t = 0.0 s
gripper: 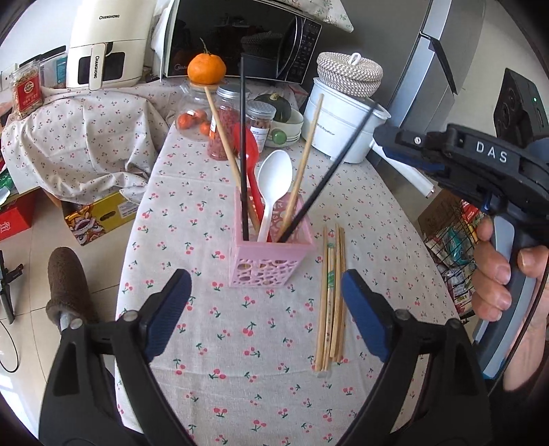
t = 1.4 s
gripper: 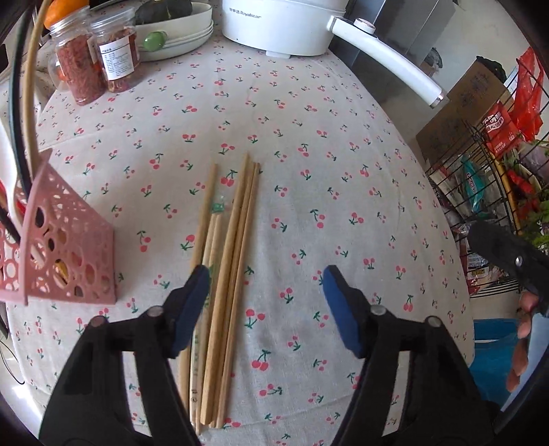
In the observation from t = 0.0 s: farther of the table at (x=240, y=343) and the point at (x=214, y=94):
point at (x=214, y=94)
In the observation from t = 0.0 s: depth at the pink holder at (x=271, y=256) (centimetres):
20.1
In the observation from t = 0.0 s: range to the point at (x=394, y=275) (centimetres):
32.1
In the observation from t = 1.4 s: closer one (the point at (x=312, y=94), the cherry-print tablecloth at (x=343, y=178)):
cherry-print tablecloth at (x=343, y=178)
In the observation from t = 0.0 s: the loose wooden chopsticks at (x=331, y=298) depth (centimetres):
26.1
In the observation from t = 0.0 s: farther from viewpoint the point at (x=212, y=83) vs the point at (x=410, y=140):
point at (x=212, y=83)
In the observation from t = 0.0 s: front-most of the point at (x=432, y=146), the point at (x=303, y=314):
point at (x=432, y=146)
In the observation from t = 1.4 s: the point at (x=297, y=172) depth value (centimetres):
20.0
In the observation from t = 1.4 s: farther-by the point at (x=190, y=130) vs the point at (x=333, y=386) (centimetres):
7.2
